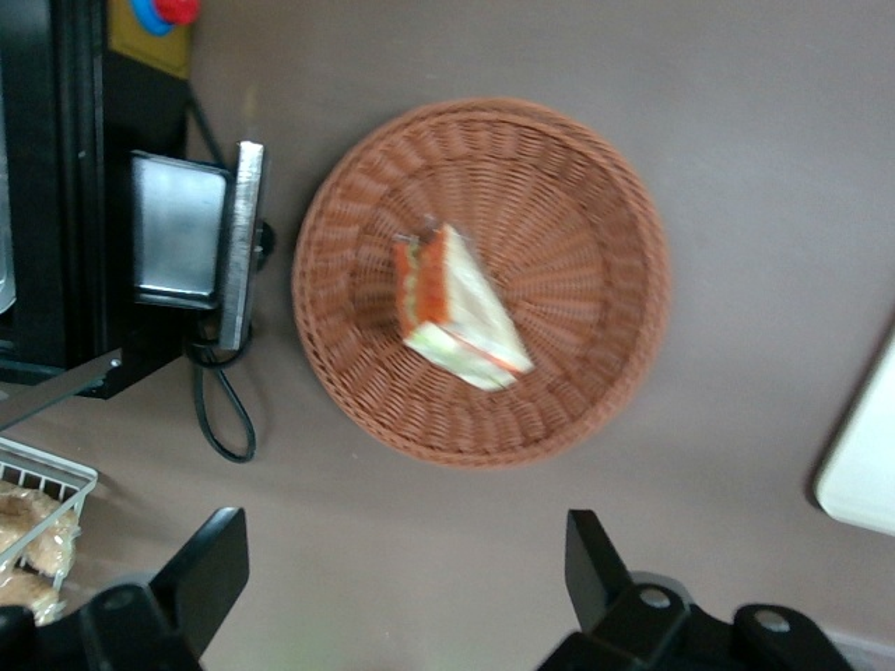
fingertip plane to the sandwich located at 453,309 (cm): 20
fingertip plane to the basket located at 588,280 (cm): 31
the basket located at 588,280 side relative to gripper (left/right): right
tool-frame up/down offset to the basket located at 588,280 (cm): up by 6
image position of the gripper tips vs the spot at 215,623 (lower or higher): higher
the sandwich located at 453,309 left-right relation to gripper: right
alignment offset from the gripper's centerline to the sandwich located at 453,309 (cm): right by 1; up by 4
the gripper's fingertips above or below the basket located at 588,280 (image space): below
